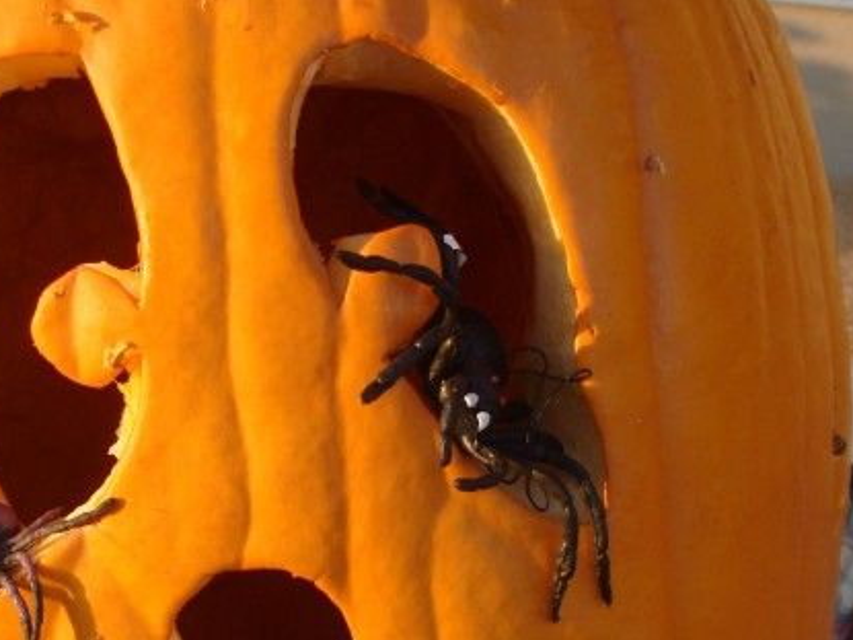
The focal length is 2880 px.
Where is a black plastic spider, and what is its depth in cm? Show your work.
Position in the image: (481, 400)
Endpoints: (362, 182), (609, 601)
Apparent size = sqrt((609 - 362)^2 + (601 - 182)^2) = 486 px
True size ≈ 12.9 cm
Distance from the camera = focal length * true size / apparent size = 2880 * 12.9 / 486 = 76.4 cm
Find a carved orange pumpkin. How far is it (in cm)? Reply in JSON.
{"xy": [202, 305], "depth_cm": 76.8}
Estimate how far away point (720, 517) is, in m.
0.807
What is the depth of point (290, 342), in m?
0.767
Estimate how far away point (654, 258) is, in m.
0.796
